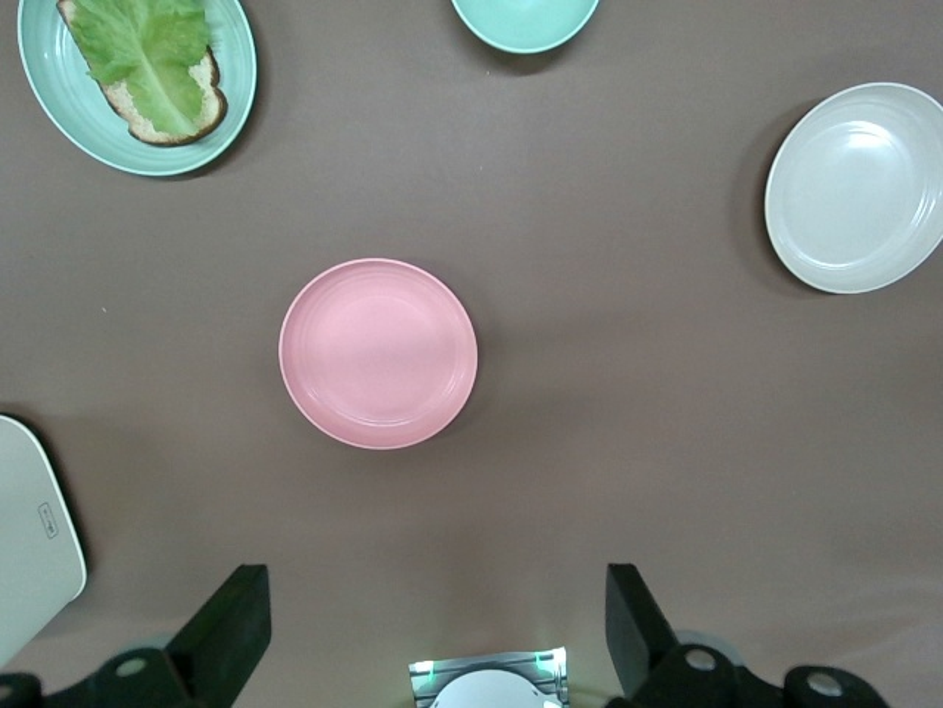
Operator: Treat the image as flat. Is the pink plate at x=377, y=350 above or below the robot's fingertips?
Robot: above
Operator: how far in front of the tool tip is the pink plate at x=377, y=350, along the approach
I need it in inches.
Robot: 17.2
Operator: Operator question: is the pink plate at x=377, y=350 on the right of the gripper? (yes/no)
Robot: no
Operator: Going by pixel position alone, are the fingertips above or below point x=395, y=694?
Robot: above
